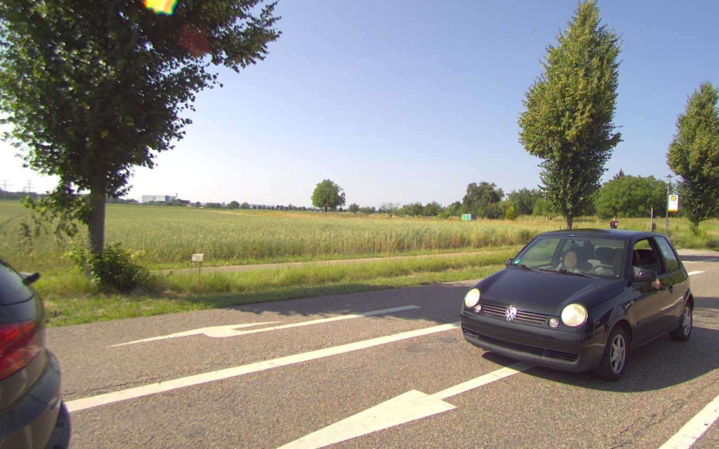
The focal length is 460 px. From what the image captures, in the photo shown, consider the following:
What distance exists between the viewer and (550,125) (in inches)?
769

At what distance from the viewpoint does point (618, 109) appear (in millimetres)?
20039

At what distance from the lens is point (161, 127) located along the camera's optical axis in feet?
29.4

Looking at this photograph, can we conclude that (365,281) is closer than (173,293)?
No

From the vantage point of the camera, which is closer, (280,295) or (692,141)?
(280,295)

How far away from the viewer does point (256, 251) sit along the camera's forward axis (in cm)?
1695

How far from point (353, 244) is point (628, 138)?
44.5 ft

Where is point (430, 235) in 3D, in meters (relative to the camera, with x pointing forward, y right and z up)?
(23.12, 3.64, -0.52)

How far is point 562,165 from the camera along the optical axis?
20313 mm

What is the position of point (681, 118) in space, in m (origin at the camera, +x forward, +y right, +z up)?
(33.68, 24.19, 7.65)

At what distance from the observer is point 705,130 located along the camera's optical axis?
31317mm

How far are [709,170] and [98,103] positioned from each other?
37194 mm

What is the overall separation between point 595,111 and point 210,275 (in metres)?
16.9

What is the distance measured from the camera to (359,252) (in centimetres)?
1897

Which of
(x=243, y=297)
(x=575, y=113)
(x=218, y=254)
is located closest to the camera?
(x=243, y=297)

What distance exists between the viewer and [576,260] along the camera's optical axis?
583 cm

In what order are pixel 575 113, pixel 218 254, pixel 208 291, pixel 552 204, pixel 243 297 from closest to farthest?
1. pixel 243 297
2. pixel 208 291
3. pixel 218 254
4. pixel 575 113
5. pixel 552 204

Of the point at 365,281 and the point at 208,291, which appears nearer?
the point at 208,291

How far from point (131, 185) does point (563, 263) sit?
309 inches

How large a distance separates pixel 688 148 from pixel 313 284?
33.7 meters

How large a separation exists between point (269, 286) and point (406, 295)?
350 cm

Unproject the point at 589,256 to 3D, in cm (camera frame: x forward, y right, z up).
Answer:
(606, 310, -42)

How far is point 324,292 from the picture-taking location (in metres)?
9.34
